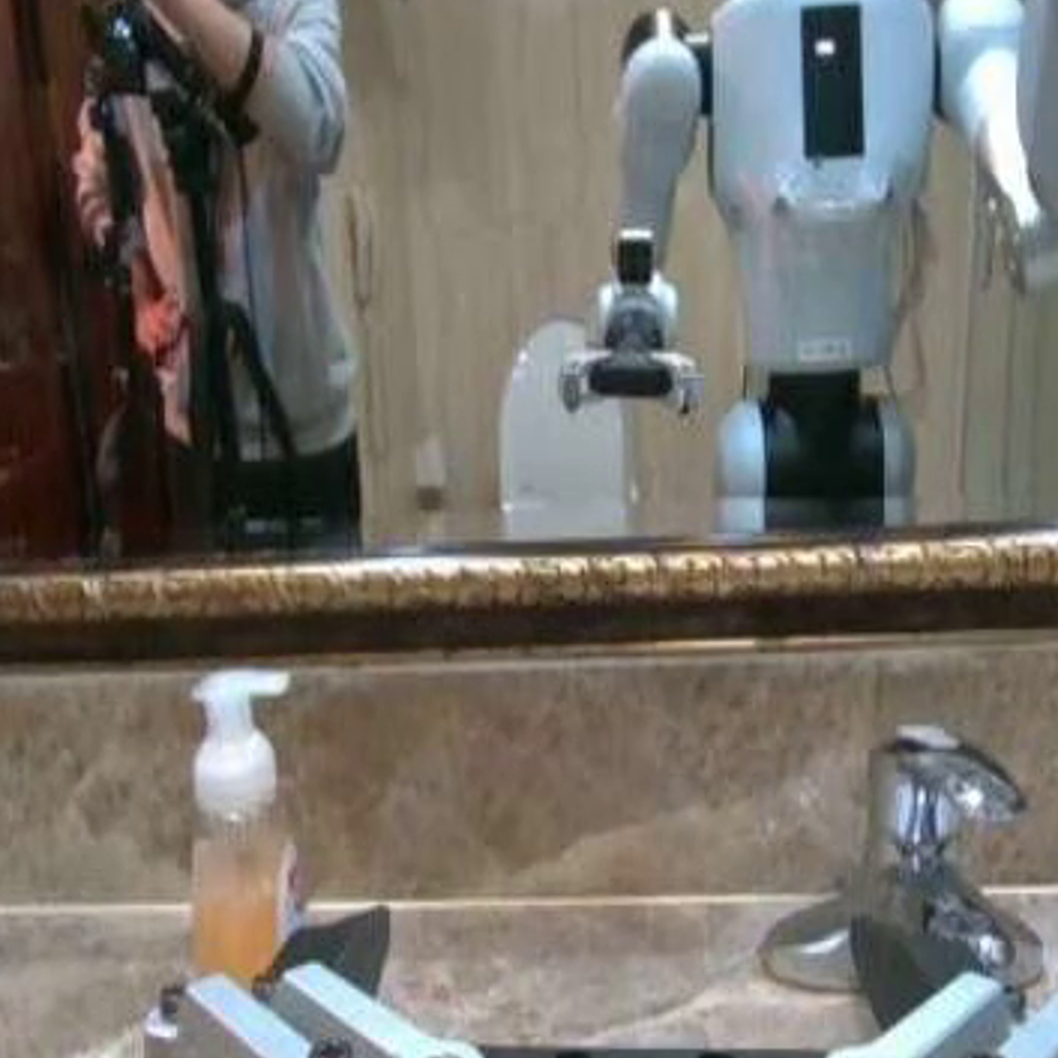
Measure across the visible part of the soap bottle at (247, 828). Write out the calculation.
Physical span ≈ 3.7 cm
Opposite edges: (199, 828), (283, 828)
Span in pixels = 283 − 199 = 84 px
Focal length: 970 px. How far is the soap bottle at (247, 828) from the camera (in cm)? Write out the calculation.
Depth = focal length × physical span ÷ span in pixels = 970 × 3.7 ÷ 84 = 42.7 cm
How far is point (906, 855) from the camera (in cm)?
42.1
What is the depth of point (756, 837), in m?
0.522
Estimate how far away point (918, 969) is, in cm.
16.0
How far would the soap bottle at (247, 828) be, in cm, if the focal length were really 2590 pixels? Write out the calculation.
Depth = focal length × physical span ÷ span in pixels = 2590 × 3.7 ÷ 84 = 114.1 cm
